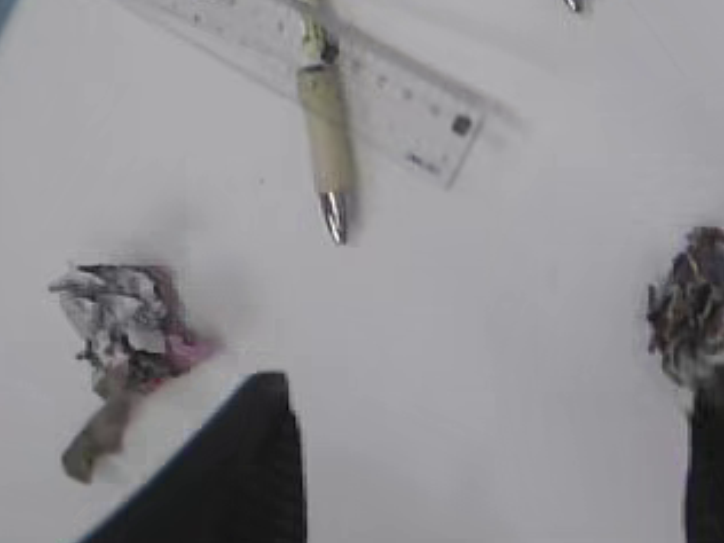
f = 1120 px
Between the spot at <58, 156> and the spot at <711, 33>, the more distant from the lens is the spot at <58, 156>.
The z-distance from the camera to the spot at <225, 319> is 14 inches.
In this image, the depth of the spot at <296, 195> is roughly 14 inches.
From where the picture was taken, the spot at <79, 69> is about 15 inches away.
